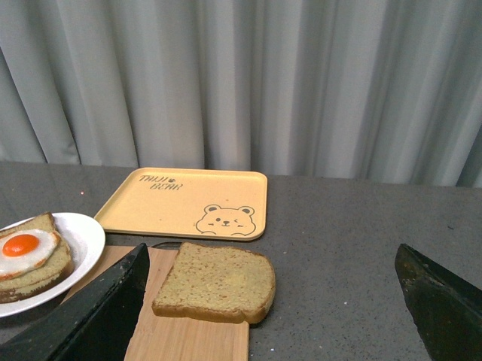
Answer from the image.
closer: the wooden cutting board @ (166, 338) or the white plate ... The wooden cutting board
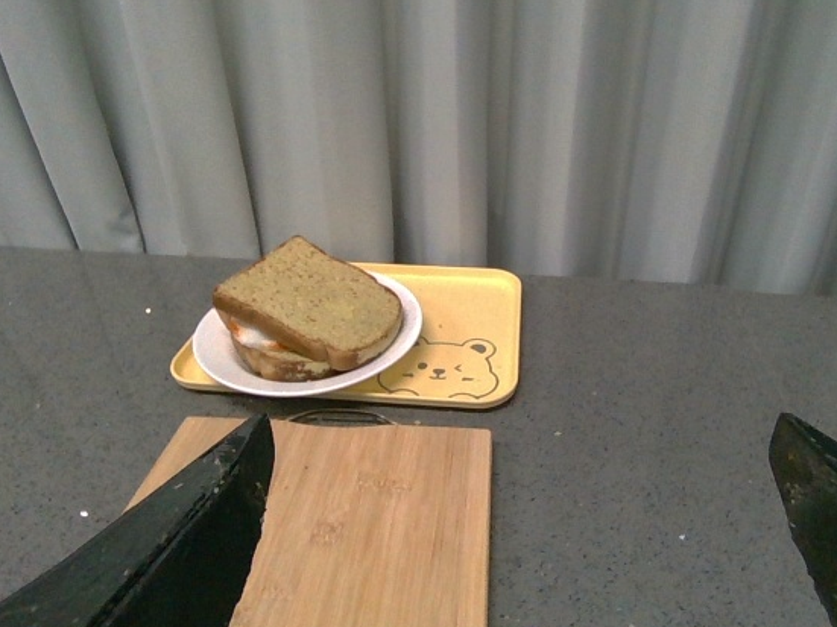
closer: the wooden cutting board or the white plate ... The wooden cutting board
